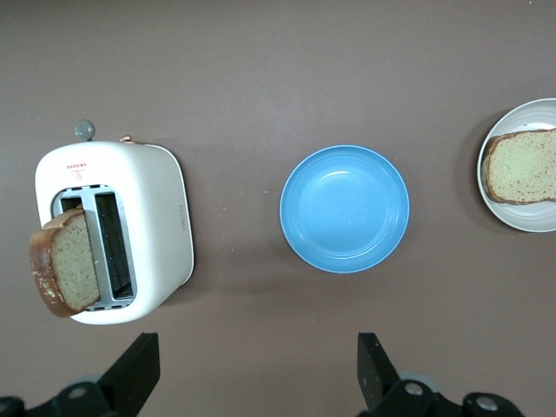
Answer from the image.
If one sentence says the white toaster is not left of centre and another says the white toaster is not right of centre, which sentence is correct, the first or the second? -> The second.
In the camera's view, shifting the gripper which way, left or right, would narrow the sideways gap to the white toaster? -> Left.
